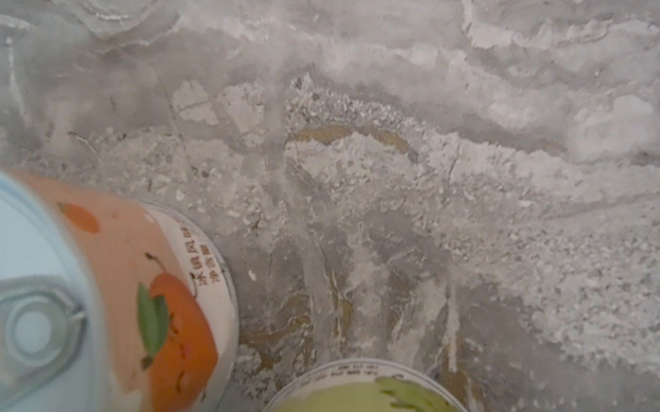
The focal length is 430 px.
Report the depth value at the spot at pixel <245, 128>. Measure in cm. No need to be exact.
It's 14 centimeters away.

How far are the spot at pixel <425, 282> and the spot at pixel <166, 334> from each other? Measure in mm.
Close to 69 millimeters.

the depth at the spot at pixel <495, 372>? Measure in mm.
I'd say 116 millimeters.

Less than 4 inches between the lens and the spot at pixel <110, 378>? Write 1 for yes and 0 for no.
1

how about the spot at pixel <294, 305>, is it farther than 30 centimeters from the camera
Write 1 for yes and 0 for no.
0

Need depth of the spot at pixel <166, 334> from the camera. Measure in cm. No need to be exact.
Depth: 9 centimeters.

